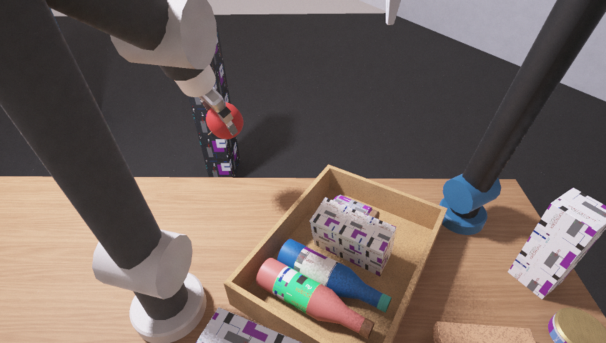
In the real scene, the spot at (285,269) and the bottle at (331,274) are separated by 0.089 meters, point to point.
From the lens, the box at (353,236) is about 0.685 meters away.
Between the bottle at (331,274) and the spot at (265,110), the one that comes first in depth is the bottle at (331,274).
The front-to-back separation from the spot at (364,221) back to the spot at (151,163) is 1.557 meters.
